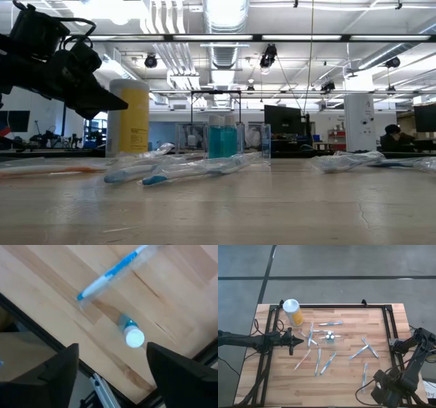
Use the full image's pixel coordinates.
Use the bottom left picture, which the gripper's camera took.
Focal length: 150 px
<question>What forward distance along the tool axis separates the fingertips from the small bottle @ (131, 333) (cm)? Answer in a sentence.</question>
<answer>Projected onto the approach axis, the distance from the fingertips to the small bottle @ (131, 333) comes to 6.4 centimeters.</answer>
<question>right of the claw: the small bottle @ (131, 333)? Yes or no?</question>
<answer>yes</answer>
